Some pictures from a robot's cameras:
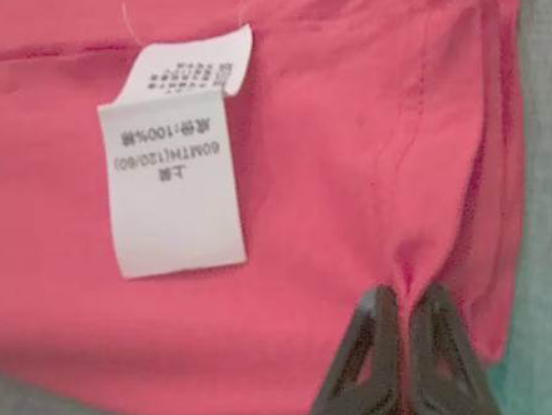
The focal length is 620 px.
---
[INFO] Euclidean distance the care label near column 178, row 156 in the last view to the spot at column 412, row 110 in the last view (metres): 0.05
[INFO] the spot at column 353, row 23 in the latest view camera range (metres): 0.15
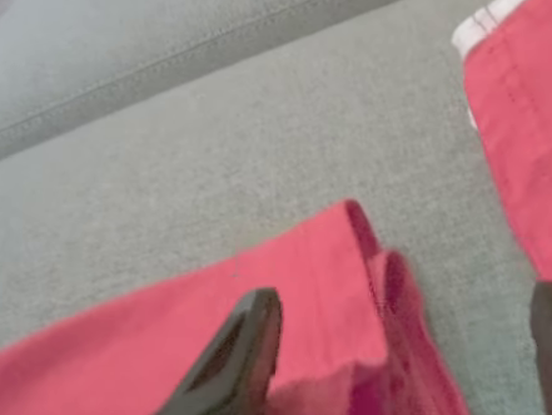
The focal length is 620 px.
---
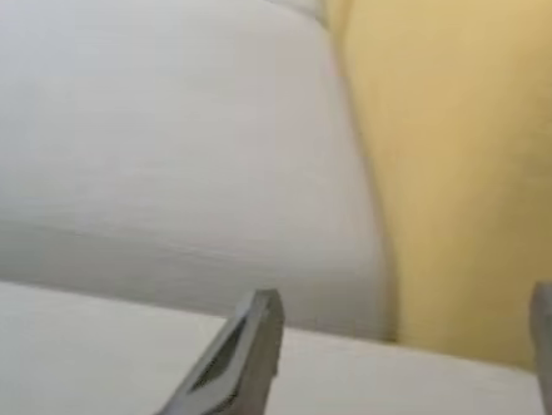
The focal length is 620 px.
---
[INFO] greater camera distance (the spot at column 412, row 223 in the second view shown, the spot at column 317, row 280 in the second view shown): spot at column 412, row 223 in the second view shown
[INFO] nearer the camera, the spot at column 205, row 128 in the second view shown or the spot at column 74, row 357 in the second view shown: spot at column 74, row 357 in the second view shown
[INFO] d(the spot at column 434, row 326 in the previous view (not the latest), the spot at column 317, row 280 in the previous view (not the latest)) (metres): 0.03
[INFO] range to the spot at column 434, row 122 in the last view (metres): 0.58
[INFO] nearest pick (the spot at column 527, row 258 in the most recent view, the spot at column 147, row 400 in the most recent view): spot at column 147, row 400 in the most recent view
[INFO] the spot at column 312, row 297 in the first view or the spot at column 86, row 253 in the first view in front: spot at column 312, row 297 in the first view
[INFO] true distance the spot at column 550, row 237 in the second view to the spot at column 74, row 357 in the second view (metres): 0.12
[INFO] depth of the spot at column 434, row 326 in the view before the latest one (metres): 0.14
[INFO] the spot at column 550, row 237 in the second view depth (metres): 0.14
